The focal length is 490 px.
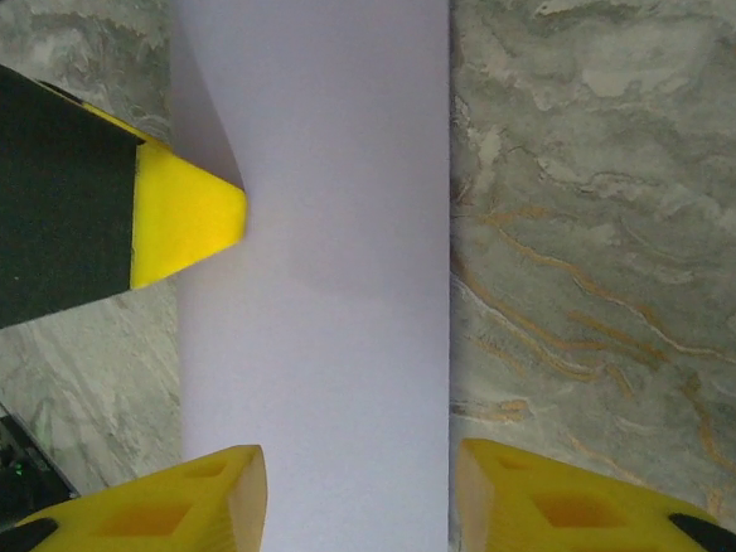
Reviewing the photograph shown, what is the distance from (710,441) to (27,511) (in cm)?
47.3

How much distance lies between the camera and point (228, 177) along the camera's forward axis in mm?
180

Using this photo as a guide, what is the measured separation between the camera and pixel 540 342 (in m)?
0.127

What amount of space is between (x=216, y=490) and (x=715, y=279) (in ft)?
0.339

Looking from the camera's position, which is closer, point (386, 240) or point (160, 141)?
point (386, 240)

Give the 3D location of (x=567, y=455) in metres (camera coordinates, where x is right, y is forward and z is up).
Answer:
(0.050, 0.125, -0.045)

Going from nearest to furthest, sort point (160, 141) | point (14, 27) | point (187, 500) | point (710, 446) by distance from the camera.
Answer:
point (187, 500) → point (710, 446) → point (160, 141) → point (14, 27)

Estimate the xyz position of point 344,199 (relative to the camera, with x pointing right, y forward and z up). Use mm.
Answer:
(-7, 156, 24)

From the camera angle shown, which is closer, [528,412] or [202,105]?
[528,412]

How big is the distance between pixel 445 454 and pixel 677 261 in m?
0.082

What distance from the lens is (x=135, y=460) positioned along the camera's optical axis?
11.48 inches

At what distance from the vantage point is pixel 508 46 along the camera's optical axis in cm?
12.4

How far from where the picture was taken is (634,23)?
0.349 ft

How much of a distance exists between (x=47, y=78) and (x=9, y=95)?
0.279 m

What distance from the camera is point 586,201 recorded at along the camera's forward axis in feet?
0.381

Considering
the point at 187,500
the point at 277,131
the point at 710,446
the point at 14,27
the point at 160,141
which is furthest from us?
the point at 14,27

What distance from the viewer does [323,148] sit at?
158mm

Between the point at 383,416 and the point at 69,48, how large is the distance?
11.55 inches

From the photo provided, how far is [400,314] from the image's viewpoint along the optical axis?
15.0 centimetres

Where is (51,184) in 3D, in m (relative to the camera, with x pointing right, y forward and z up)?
(-0.069, 0.105, 0.020)

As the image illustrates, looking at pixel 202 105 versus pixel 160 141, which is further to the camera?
pixel 160 141

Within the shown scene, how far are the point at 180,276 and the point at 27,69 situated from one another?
266mm

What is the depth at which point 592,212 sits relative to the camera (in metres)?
0.116
